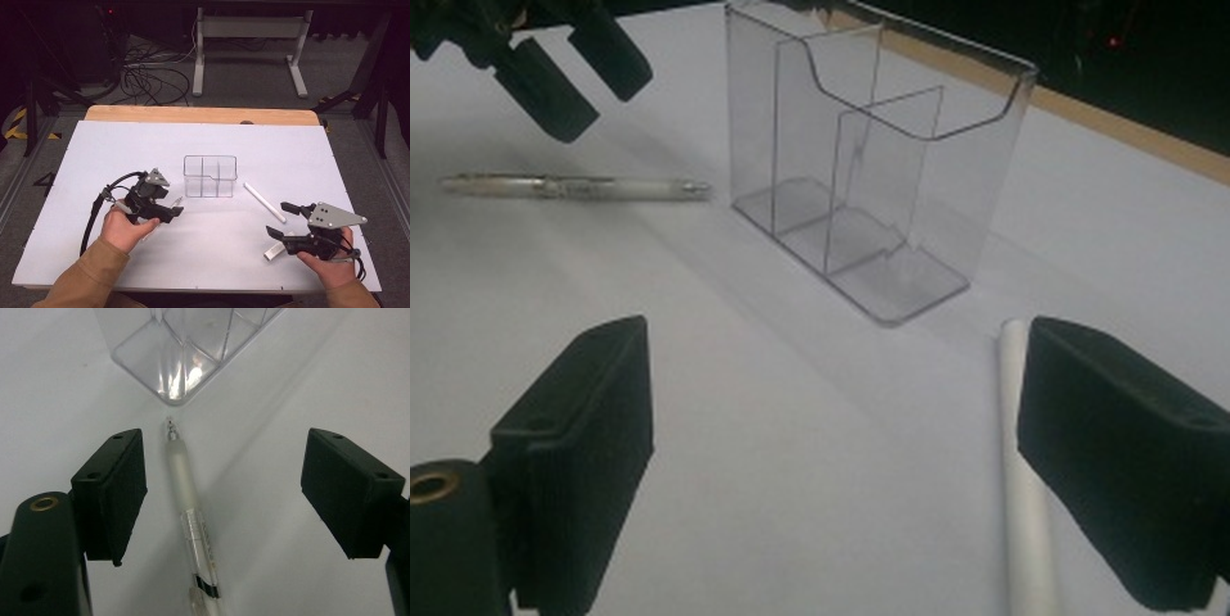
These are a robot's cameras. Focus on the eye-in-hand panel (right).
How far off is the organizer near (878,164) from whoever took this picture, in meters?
0.224 m.
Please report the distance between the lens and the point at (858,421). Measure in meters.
0.221 m.
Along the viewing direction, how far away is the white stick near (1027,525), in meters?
0.188 m.
